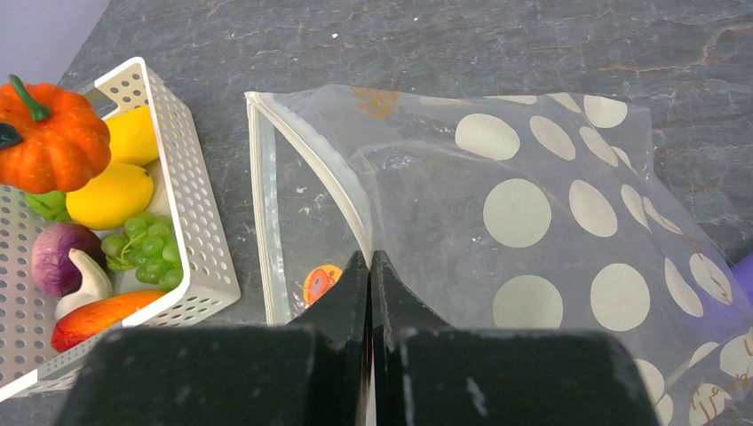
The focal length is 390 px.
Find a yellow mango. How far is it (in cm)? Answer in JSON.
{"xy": [111, 195], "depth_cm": 38.8}
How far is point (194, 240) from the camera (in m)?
0.323
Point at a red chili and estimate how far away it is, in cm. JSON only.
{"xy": [98, 319], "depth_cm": 32.2}
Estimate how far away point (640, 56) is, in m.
0.336
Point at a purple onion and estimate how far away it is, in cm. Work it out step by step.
Pixel: (58, 257)
Edges: (42, 232), (82, 277)
Span in pixels = √((82 − 42)² + (277 − 232)²) = 60 px
True span ≈ 5.7 cm
Depth = focal length × true span ÷ span in pixels = 390 × 5.7 ÷ 60 = 37.0 cm
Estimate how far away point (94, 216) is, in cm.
39.0
